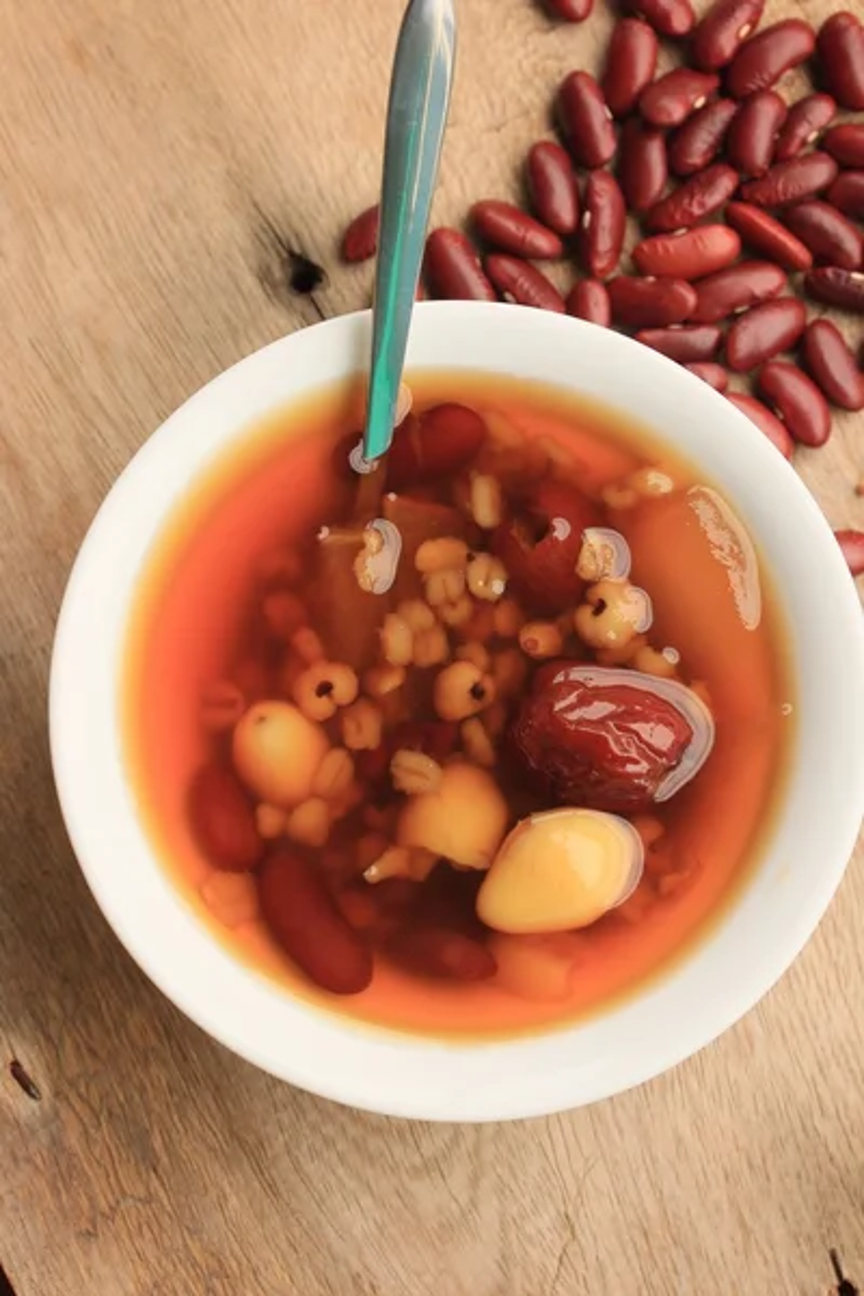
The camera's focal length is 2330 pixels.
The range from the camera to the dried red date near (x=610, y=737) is 34.9 cm.
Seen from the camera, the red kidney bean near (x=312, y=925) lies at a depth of 34.9 cm.
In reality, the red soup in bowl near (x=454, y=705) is 10.2 cm wide.
